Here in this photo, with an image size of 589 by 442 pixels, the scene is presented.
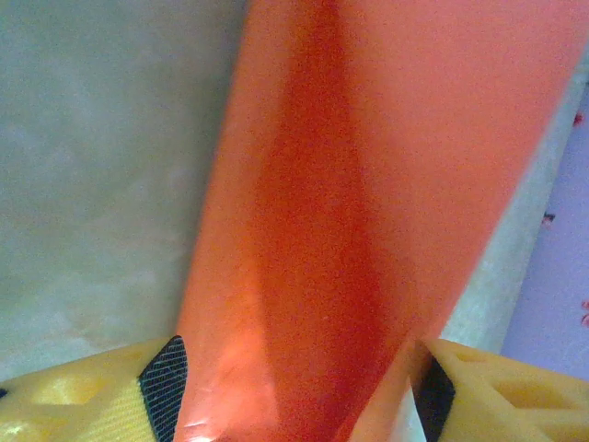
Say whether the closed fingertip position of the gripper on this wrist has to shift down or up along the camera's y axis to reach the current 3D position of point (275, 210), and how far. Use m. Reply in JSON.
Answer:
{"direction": "up", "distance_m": 0.034}

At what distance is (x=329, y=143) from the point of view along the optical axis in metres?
0.165

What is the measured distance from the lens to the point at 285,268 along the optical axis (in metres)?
0.168

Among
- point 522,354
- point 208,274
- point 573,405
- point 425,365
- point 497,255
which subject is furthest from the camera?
point 522,354

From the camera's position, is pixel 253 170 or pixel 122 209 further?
pixel 253 170

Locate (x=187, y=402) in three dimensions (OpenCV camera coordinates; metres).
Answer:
(-0.045, 0.077, 0.151)

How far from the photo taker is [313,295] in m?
0.181

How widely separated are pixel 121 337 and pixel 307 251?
86mm

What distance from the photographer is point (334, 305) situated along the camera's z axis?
0.191 metres

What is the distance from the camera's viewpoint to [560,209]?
583 millimetres

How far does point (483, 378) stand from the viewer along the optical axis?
0.069 meters

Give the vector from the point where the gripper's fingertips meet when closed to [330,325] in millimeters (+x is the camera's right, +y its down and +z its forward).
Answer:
(18, 26, 98)

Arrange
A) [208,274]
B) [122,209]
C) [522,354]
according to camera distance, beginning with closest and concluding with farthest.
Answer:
[122,209]
[208,274]
[522,354]

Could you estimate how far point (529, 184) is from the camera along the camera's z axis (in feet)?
1.490

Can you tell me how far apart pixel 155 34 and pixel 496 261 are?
0.438 metres

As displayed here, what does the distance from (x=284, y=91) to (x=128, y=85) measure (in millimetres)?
60

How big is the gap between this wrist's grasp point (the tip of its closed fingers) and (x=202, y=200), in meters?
0.068

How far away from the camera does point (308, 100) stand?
15.3 cm

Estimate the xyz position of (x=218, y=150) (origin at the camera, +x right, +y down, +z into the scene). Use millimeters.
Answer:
(-29, -27, 138)

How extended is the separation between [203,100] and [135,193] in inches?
1.61

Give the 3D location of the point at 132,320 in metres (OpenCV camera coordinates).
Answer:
(-0.058, 0.036, 0.129)

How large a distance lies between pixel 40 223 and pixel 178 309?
58 millimetres

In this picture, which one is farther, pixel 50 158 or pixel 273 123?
pixel 273 123

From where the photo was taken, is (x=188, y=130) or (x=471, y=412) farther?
(x=188, y=130)

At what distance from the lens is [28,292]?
0.345 ft

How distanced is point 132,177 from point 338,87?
95mm

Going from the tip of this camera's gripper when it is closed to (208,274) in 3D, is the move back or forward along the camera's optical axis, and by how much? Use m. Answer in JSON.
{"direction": "forward", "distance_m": 0.050}
